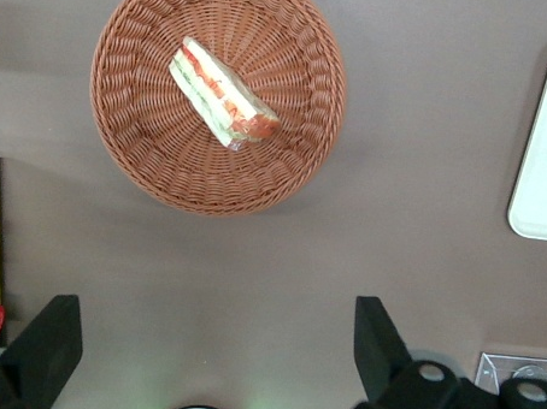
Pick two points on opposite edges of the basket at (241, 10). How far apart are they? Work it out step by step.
True span ≈ 28.8 cm
Edges: (126, 172), (310, 2)
Span in the image = √((310 − 126)² + (172 − 2)²) = 251 px
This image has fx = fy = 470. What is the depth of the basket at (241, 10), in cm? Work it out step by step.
Depth = focal length × true span / span in the image = 470 × 28.8 / 251 = 53.9 cm
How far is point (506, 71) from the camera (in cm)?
57.2
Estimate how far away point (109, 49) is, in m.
0.527
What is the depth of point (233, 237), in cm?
63.5
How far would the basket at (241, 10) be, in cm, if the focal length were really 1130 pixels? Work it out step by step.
Depth = focal length × true span / span in the image = 1130 × 28.8 / 251 = 129.7 cm
